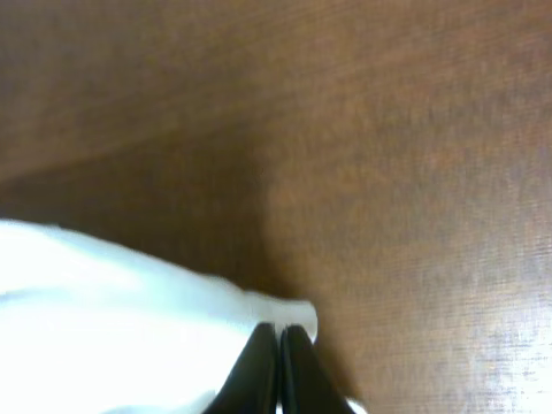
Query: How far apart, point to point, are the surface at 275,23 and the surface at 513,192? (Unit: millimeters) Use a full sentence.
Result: In the real scene, the surface at 275,23 and the surface at 513,192 are separated by 117 mm, point to point.
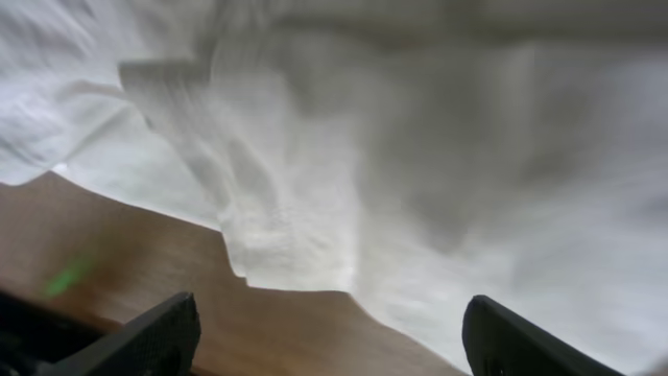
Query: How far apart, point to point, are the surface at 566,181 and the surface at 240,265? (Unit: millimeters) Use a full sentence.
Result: In the real scene, the surface at 566,181 and the surface at 240,265 are separated by 163 mm, point to point.
